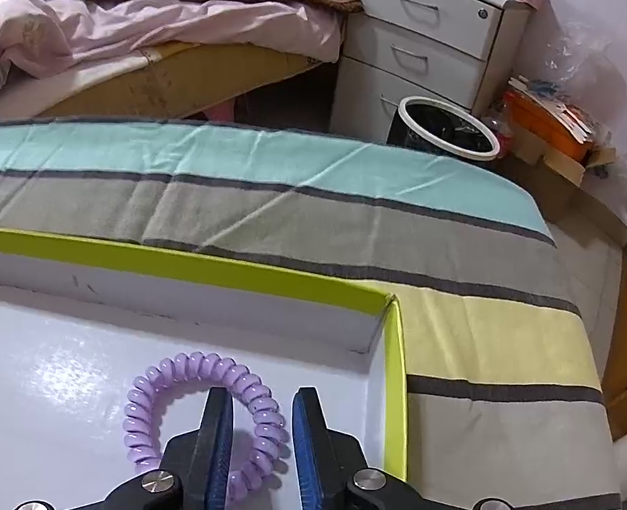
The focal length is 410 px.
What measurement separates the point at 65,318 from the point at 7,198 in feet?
0.348

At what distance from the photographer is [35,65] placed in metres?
0.530

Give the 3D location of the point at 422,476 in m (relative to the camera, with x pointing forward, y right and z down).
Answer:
(0.124, 0.040, 0.074)

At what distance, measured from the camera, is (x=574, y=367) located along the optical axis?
0.165 metres

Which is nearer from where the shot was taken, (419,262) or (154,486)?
(154,486)

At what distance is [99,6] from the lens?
630 millimetres

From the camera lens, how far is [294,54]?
0.926 meters

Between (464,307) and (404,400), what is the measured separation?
84mm

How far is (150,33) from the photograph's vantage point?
658 millimetres

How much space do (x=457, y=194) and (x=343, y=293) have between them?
134mm

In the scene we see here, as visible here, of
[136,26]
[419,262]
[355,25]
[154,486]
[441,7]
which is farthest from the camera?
[355,25]

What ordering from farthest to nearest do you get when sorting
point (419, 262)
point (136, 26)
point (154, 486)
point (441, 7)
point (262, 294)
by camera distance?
point (441, 7), point (136, 26), point (419, 262), point (262, 294), point (154, 486)

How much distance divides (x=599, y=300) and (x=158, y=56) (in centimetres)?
125.0

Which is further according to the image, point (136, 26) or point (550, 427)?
point (136, 26)

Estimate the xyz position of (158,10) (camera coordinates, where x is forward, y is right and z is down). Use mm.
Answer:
(670, -281, -490)

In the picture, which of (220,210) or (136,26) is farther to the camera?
(136,26)

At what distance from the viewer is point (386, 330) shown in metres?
0.135

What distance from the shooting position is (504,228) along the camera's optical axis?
0.224 m

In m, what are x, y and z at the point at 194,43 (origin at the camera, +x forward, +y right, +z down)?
(0.729, -0.222, -0.431)

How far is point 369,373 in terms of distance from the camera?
0.480 feet

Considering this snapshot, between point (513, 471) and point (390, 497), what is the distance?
0.296ft

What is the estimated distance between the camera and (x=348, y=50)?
103.7cm

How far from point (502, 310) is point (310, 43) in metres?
0.897
